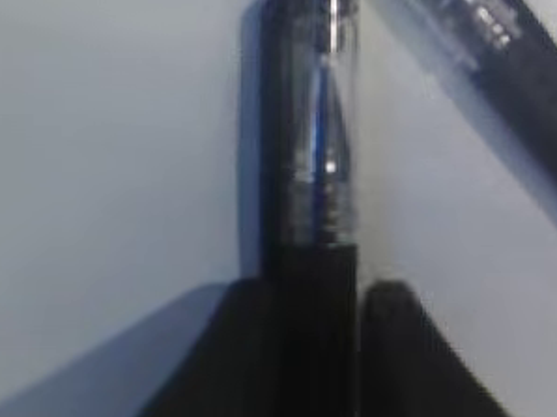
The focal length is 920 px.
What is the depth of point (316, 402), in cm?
11.8
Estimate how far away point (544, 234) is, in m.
0.130
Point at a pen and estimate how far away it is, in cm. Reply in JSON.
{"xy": [311, 12], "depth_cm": 12.0}
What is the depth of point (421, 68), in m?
0.128
